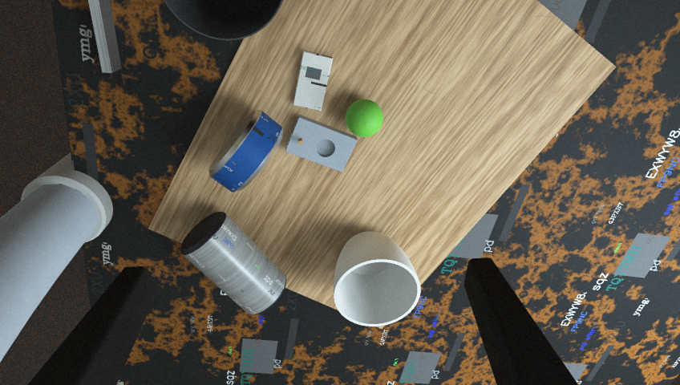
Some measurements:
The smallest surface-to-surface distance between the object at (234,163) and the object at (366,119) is 67 mm.
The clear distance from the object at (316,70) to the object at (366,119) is 28 mm.
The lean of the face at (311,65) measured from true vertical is 90°.
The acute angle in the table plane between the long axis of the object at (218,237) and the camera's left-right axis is 56°.
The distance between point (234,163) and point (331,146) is 125 mm.
